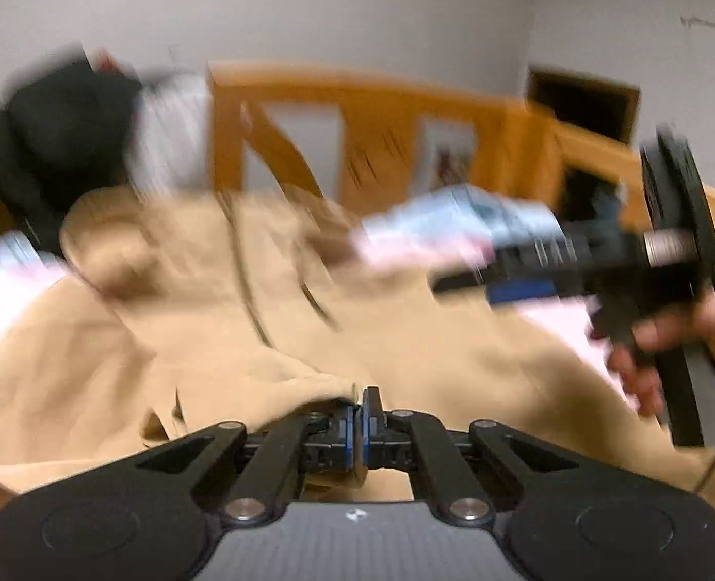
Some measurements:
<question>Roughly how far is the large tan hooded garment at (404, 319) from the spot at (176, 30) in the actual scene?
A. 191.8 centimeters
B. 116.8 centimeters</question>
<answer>A</answer>
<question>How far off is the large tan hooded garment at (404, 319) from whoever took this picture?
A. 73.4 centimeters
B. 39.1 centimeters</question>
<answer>B</answer>
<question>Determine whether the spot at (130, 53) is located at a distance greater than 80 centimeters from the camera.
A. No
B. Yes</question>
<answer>B</answer>
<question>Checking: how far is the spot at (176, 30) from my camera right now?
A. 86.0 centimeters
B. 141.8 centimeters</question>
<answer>B</answer>
